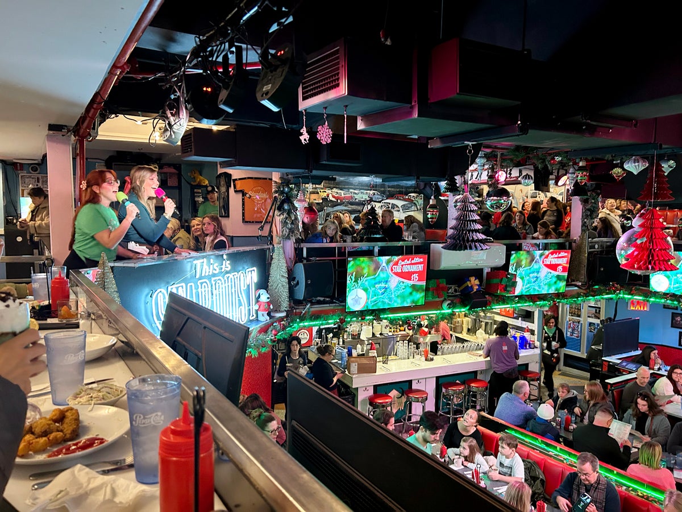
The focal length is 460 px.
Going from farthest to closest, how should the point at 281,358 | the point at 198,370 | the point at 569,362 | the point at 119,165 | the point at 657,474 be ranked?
the point at 569,362
the point at 119,165
the point at 281,358
the point at 657,474
the point at 198,370

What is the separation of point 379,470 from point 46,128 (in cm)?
575

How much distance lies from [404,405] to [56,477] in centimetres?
766

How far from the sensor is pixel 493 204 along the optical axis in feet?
20.5

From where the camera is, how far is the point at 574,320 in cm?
1205

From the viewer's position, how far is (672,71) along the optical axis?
9.09ft

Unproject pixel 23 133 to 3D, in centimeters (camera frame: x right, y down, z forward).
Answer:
(-374, -144, 543)

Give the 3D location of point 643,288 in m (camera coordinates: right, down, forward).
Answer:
(6.58, 0.71, 10.02)

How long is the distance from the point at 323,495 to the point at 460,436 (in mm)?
5556

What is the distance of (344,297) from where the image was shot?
24.0ft

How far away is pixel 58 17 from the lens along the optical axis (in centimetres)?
217

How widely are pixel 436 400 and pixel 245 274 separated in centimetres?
484

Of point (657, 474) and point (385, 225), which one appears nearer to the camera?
point (657, 474)

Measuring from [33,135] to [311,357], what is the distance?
5.19 m

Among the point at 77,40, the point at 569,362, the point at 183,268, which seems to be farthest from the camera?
the point at 569,362

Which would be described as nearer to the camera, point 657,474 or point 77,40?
point 77,40

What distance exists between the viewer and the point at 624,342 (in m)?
9.85

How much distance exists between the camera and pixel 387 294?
7.49 metres

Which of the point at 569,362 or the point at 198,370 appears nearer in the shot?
the point at 198,370

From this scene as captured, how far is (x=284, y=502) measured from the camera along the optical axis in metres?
0.61

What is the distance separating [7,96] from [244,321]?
3166 millimetres

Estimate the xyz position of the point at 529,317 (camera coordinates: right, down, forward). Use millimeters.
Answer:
(5031, 1627, 12266)

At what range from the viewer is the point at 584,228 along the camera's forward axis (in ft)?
31.1
